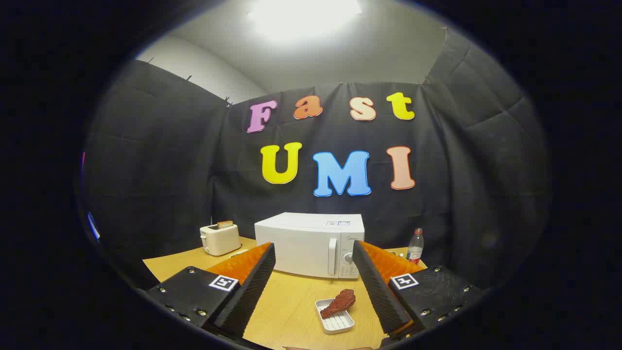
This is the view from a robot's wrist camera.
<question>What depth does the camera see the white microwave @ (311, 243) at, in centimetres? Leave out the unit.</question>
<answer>48.3</answer>
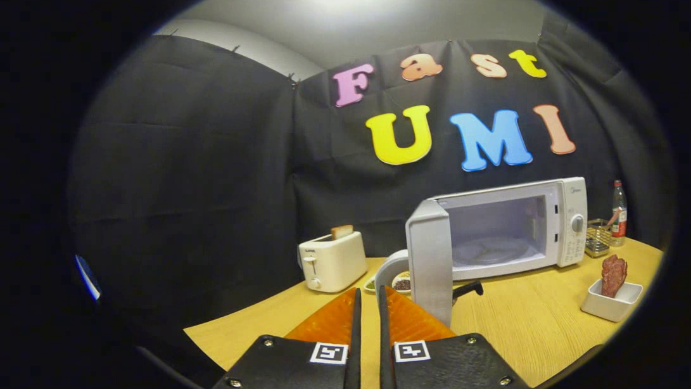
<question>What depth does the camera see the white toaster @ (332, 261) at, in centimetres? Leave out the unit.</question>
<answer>51.1</answer>
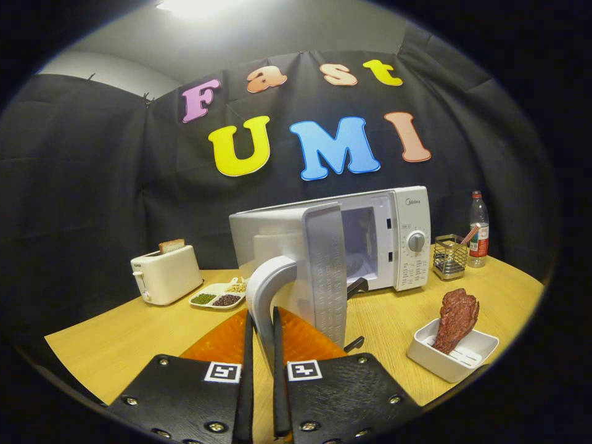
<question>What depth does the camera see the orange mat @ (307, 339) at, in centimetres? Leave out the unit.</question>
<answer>9.1</answer>
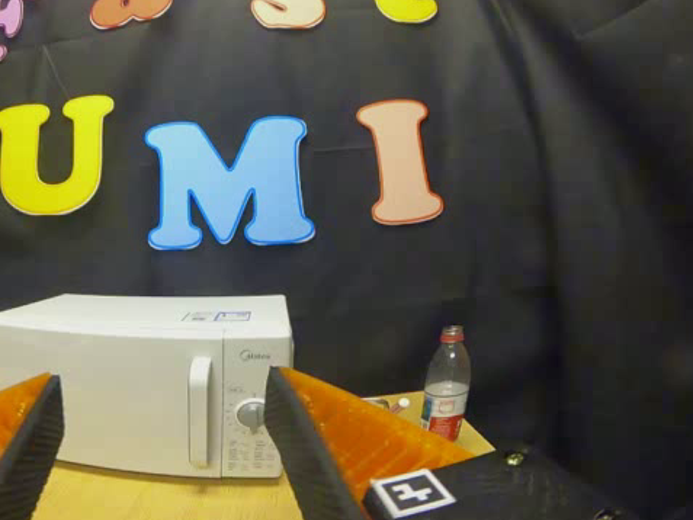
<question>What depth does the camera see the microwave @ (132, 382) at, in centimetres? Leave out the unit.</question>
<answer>48.9</answer>
